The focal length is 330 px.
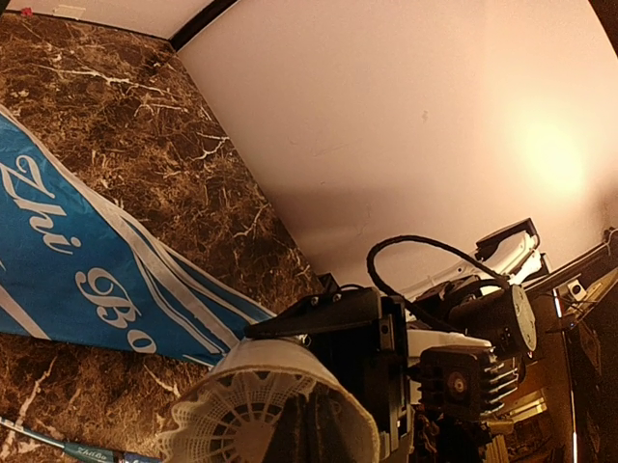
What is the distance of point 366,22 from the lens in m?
0.625

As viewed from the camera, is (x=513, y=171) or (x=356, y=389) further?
(x=513, y=171)

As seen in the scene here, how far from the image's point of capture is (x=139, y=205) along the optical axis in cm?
39.7

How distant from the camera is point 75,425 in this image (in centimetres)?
20.4

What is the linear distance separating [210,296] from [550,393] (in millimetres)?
5375

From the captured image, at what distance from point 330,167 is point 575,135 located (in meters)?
0.610

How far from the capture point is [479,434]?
9.503 feet

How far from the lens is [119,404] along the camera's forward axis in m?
0.251

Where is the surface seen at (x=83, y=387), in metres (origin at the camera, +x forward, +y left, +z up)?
(0.230, 0.194, -0.138)

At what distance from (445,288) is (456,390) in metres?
0.189

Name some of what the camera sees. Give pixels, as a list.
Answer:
- white feather shuttlecock (253, 417)

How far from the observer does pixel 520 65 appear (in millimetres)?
562

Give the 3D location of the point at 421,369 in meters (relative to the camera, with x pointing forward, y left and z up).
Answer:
(0.166, -0.067, -0.076)

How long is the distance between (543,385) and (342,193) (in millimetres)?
4961

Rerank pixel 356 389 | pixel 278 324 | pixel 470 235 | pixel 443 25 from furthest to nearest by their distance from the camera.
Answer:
pixel 470 235, pixel 443 25, pixel 356 389, pixel 278 324

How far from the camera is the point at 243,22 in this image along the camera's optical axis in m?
0.689

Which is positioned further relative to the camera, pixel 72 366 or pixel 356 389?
pixel 72 366

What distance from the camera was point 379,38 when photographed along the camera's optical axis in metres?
0.631
